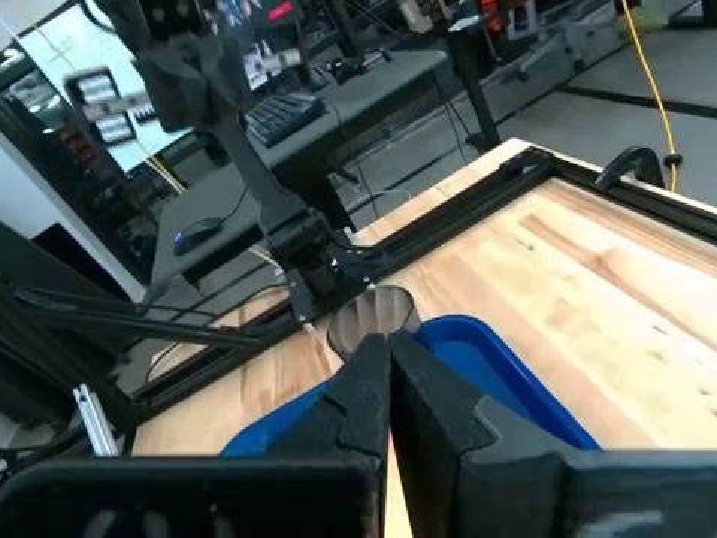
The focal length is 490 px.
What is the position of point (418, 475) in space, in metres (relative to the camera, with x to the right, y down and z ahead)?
(0.010, 0.033, 0.078)

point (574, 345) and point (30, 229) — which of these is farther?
point (30, 229)

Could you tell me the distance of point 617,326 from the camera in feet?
1.511

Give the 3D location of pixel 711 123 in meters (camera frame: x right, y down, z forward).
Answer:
(1.497, -0.618, 2.062)

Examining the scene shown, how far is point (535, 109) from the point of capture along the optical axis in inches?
120.59

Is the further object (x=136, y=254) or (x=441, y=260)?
(x=136, y=254)

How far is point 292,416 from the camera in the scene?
1.796 feet

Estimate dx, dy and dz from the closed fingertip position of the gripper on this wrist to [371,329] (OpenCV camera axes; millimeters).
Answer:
(4, 40, 361)

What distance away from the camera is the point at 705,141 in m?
1.996

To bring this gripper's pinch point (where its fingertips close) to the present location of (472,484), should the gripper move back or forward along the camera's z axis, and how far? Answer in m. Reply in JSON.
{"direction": "back", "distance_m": 0.054}

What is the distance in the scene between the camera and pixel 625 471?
1.36 inches

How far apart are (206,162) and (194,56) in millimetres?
2918

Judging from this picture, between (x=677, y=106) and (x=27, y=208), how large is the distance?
378.1cm

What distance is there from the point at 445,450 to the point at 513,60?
3.787 meters

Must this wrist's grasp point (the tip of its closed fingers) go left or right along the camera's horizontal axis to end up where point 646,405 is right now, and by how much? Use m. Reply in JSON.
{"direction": "right", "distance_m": 0.223}

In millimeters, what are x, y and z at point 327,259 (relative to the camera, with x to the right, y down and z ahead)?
(-45, -14, 701)

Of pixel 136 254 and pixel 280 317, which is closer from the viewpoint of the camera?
pixel 280 317

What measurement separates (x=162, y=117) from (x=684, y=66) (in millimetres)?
3034

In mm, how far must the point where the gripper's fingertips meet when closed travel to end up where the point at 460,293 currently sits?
511

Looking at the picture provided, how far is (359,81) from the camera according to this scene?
3.819 feet

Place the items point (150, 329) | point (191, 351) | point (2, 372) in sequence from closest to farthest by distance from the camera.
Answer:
point (150, 329), point (191, 351), point (2, 372)

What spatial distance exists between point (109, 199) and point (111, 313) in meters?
3.129

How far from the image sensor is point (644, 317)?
454 mm

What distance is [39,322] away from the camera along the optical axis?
61.2cm

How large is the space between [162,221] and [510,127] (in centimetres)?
239.9

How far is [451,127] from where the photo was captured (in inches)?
133.48

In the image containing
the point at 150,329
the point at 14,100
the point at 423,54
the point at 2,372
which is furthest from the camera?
the point at 14,100
